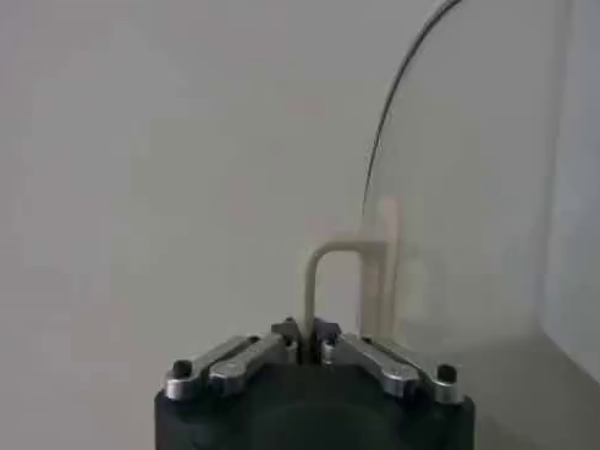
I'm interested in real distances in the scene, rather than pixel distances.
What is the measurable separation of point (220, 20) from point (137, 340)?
0.465 metres

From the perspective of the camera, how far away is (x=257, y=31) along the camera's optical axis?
48.0 cm

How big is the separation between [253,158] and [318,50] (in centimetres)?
15.2

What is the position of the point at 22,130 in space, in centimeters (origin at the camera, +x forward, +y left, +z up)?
(53.1, 37.9, 13.0)

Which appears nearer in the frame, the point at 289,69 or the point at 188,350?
the point at 289,69

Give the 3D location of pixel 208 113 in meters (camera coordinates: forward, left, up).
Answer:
(0.509, 0.117, 0.143)

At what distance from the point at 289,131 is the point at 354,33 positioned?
13.7cm

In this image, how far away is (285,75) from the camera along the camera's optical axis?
1.613ft

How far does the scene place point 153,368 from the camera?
60.8cm

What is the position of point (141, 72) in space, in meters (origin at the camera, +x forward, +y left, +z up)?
(0.501, 0.202, 0.193)

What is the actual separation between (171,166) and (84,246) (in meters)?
0.181

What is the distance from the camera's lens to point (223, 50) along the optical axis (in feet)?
1.603

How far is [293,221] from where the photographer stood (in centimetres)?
53.9

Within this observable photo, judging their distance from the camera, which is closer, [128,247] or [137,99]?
[137,99]

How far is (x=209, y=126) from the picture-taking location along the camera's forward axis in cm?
51.3

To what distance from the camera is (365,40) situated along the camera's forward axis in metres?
0.476

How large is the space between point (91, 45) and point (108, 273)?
12.16 inches

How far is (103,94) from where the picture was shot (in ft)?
1.677

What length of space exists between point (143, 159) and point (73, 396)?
1.363ft

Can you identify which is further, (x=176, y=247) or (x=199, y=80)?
(x=176, y=247)

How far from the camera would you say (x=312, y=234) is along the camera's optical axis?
541mm
